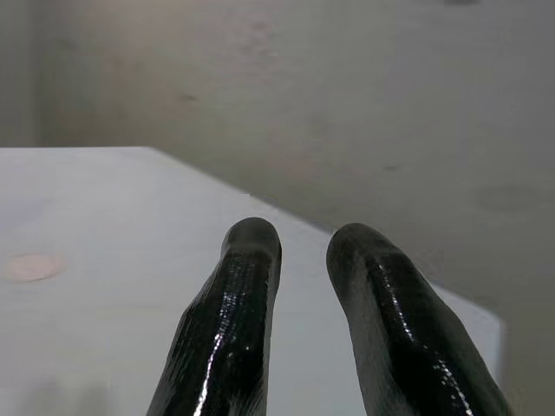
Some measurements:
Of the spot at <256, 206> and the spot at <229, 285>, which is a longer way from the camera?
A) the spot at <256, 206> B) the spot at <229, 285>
A
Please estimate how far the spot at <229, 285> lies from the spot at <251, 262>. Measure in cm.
0.9cm.
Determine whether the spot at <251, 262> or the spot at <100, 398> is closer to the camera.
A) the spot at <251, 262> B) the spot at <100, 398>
A
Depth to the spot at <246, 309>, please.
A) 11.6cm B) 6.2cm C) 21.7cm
B
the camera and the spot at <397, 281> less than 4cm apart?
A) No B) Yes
A
